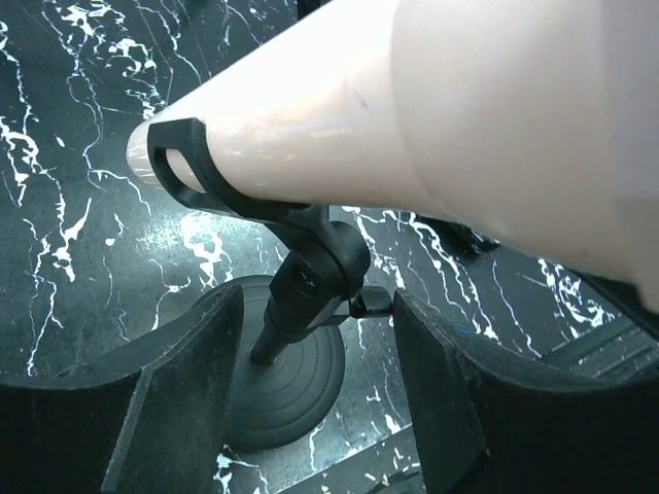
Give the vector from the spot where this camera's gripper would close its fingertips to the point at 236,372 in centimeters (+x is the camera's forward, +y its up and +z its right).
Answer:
(11.2, -6.1, -5.4)

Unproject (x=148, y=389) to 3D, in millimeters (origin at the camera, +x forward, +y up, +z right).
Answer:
(68, -24, -30)

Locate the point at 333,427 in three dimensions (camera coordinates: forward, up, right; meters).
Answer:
(0.272, -0.120, 0.008)

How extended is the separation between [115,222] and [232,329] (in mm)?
207

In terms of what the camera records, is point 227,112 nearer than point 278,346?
Yes

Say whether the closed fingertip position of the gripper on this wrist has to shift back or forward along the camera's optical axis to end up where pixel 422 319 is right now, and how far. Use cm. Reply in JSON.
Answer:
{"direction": "back", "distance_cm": 4.0}

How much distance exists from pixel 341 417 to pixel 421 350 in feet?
0.628

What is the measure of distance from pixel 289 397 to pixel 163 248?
0.459 feet

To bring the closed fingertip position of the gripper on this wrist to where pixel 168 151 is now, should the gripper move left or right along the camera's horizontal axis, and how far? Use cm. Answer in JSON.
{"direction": "left", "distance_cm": 3.9}

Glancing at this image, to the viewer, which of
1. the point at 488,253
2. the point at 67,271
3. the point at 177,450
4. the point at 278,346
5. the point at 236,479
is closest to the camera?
the point at 177,450

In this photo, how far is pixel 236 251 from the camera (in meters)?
0.306

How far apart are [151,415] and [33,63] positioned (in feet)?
1.259

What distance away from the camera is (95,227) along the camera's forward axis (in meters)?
0.289

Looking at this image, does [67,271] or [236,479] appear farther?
[67,271]

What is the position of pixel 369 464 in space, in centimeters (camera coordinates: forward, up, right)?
(27.1, -14.5, 3.2)

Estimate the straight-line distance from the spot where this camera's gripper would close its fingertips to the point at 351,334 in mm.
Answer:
160

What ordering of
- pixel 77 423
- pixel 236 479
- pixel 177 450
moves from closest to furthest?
pixel 77 423
pixel 177 450
pixel 236 479

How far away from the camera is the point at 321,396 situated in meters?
0.272

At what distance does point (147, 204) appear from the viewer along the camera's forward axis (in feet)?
1.002

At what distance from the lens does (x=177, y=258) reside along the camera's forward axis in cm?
29.4

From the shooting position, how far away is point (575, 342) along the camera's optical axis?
0.346 meters

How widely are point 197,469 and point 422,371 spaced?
61 mm

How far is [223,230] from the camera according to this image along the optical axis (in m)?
0.311

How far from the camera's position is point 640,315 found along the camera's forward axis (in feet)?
0.443

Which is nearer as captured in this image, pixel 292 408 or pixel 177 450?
pixel 177 450

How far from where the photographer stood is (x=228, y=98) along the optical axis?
0.290 ft

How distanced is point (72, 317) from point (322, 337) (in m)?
0.168
